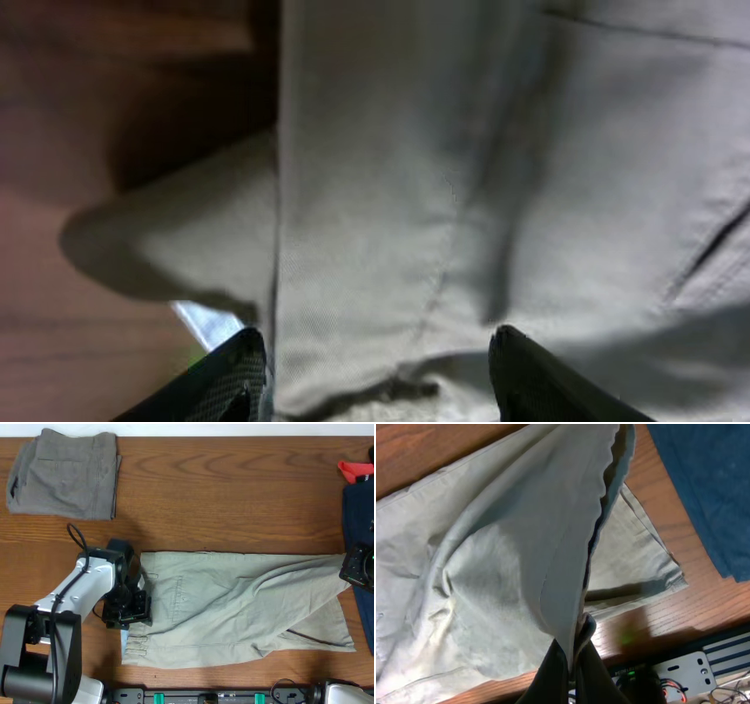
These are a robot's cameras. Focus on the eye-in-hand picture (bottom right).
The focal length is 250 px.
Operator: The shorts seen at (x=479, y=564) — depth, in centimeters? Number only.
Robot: 34.0
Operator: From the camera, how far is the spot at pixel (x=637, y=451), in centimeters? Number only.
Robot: 28.1
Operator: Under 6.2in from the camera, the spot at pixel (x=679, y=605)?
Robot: Nope
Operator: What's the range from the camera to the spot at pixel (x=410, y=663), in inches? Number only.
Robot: 15.9
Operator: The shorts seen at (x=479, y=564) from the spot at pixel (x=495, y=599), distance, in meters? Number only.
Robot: 0.052
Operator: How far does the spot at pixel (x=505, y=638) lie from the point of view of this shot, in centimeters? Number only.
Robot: 36.4
